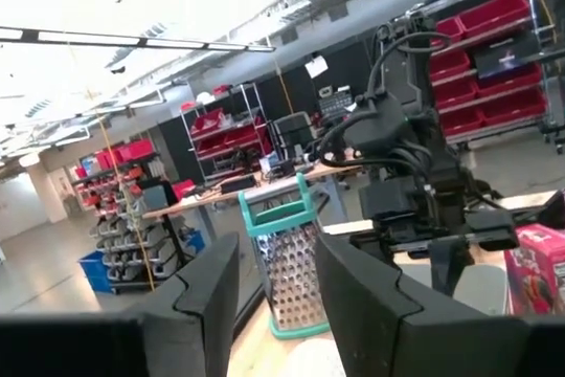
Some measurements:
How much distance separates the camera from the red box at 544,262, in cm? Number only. 34.9
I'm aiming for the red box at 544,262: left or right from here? right
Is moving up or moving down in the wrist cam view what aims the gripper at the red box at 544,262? down
